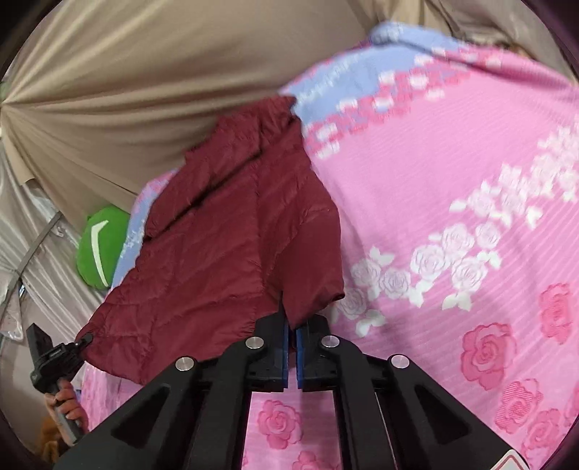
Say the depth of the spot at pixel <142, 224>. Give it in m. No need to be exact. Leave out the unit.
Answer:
0.68
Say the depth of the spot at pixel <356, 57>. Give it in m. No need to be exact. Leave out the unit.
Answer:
0.37
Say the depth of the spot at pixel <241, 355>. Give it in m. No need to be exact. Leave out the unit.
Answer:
0.07
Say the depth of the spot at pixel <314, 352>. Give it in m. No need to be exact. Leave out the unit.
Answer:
0.08
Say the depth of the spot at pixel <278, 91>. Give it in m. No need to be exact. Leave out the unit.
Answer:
0.53
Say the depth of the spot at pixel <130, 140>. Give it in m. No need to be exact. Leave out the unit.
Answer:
0.55
